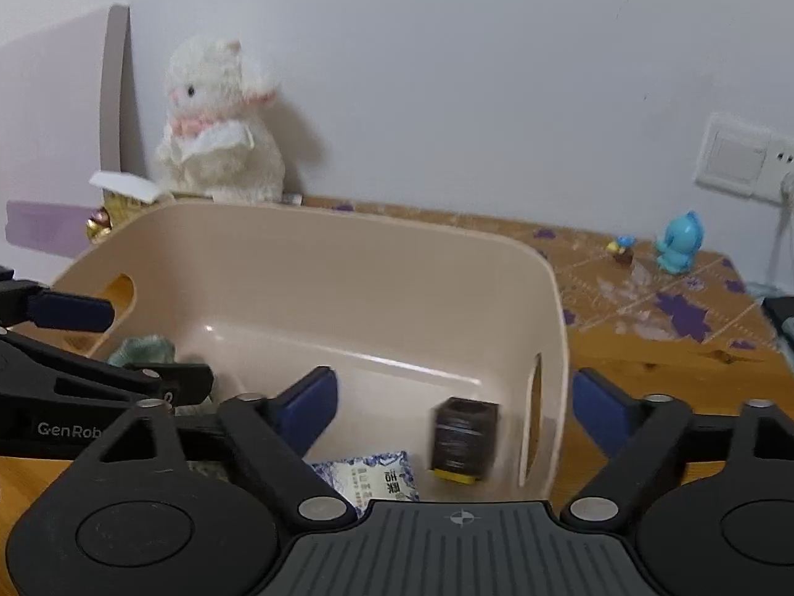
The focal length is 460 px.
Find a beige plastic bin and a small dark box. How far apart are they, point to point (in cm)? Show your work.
Beige plastic bin: pixel (317, 260), depth ≈ 31.2 cm
Small dark box: pixel (464, 442), depth ≈ 23.8 cm
Difference across the image ≈ 14.3 cm
Depth difference = 31.2 − 23.8 = 7.4 cm
Straight-line distance = √(difference across the image² + depth difference²) = √(14.3² + 7.4²) = 16.1 cm
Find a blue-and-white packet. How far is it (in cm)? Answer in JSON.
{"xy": [372, 480], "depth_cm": 23.4}
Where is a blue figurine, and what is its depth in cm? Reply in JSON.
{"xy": [679, 245], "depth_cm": 47.6}
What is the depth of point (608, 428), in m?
0.112
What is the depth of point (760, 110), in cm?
45.3
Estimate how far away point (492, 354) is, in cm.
31.9
